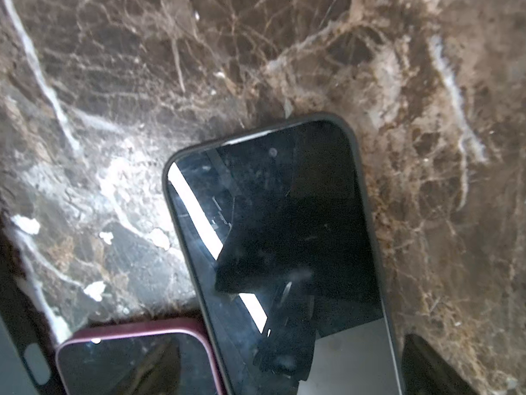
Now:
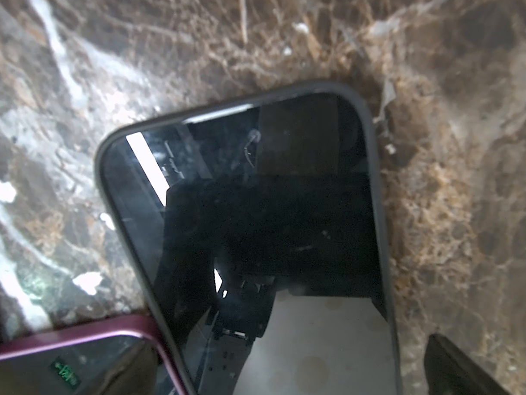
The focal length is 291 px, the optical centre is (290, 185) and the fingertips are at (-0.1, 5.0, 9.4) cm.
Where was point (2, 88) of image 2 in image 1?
[27, 151]
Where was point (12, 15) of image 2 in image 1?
[32, 102]
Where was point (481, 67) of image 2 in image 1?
[352, 78]
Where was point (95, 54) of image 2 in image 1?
[86, 117]
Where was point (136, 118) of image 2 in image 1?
[117, 156]
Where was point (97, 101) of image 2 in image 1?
[90, 149]
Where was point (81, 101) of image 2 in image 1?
[79, 151]
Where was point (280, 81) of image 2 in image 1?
[212, 113]
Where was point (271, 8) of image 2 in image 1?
[197, 66]
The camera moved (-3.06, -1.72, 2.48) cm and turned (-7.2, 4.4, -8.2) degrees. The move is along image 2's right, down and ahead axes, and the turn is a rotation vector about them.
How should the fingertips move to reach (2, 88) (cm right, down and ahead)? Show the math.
Match in image 1: (27, 151)
Lens distortion: small
Corrected for the turn = (27, 151) rotated by (7.2, -4.4, 8.2) degrees = (-15, 65)
Disparity in y = 65 − 88 = -23 px
Pixels from centre = 65 − 185 = -120 px
Depth = (focal length × move down − pixels from centre × move ahead) ÷ disparity = (291 × (-1.72) − (-120) × 2.48) ÷ (-23) = (-500.52 − (-297.6)) ÷ (-23) = -202.92 ÷ (-23) = 8.8 cm
Right of the camera ≈ -8.8 cm
Down from the camera ≈ -2.8 cm
From the fingertips = (right, down, depth) − fingertips = (-8.8, -2.8, 8.8) − (-0.1, 5.0, 9.4) = (-8.7, -7.8, -0.6) cm
Between the fingers? no
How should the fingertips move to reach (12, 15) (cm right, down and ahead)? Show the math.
Match in image 1: (32, 102)
Lens distortion: small
Corrected for the turn = (32, 102) rotated by (7.2, -4.4, 8.2) degrees = (-8, 9)
Disparity in x = -8 − 12 = -20 px
Pixels from centre = -8 − 290 = -298 px
Depth = (focal length × move right − pixels from centre × move ahead) ÷ disparity = (291 × (-3.06) − (-298) × 2.48) ÷ (-20) = (-890.46 − (-739.04)) ÷ (-20) = -151.42 ÷ (-20) = 7.6 cm
Right of the camera ≈ -7.2 cm
Down from the camera ≈ -4.2 cm
From the fingertips = (right, down, depth) − fingertips = (-7.2, -4.2, 7.6) − (-0.1, 5.0, 9.4) = (-7.1, -9.2, -1.8) cm
Between the fingers? no
